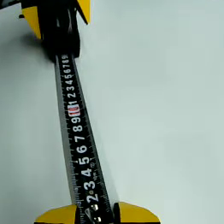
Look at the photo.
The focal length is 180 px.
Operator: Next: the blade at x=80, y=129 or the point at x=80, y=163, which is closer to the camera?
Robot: point at x=80, y=163
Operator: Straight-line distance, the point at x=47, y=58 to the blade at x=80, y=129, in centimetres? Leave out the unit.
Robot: 13.2
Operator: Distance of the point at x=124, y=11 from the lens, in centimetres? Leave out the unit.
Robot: 32.2
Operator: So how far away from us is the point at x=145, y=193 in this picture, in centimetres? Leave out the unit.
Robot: 13.2
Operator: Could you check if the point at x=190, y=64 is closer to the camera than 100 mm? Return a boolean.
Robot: false
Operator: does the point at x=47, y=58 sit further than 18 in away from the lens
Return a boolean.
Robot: false
